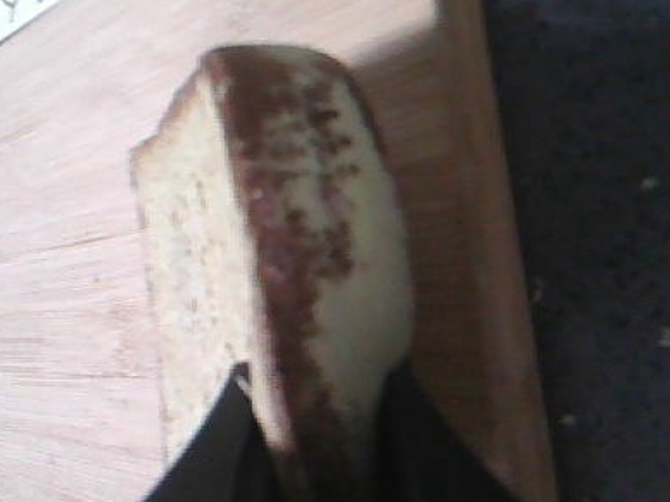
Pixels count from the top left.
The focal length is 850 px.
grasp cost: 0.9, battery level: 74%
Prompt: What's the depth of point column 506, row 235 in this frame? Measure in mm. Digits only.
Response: 168

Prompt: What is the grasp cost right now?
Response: The grasp cost is 0.9.

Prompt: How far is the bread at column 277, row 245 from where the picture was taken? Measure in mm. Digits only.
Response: 89

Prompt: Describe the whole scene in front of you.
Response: Your two dark gripper fingers reach in from the bottom, on either side of a pale piece of bread with a browned crust. Under it is a light wooden board, brightly lit on the left and shaded on the right. Beyond the board's right edge is a dark surface with pale specks, and a bit of something white with dark markings shows in the top left corner.

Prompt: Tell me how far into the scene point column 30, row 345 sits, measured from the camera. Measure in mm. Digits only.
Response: 324

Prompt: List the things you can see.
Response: bread, wooden board, dark speckled surface, black gripper fingers

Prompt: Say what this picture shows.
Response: A piece of bread with a patchy brown crust sits between your black gripper fingers over a wooden board.

